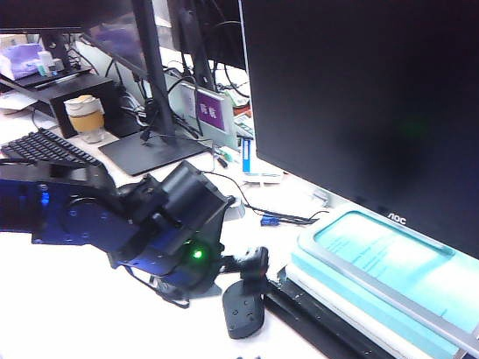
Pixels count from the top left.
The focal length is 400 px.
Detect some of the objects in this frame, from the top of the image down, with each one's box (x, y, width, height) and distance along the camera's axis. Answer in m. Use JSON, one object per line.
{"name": "black monitor", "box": [82, 0, 124, 175], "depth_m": 0.921}
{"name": "black monitor", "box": [167, 0, 78, 81], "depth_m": 1.042}
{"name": "black monitor", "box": [0, 0, 91, 70], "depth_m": 1.162}
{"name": "purple tissue pack", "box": [0, 43, 43, 38], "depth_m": 1.300}
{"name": "white small bottle", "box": [38, 51, 20, 25], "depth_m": 1.288}
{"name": "black desktop shelf", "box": [0, 68, 138, 70], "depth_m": 1.151}
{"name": "blue usb connector", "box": [260, 215, 19, 11], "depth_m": 0.800}

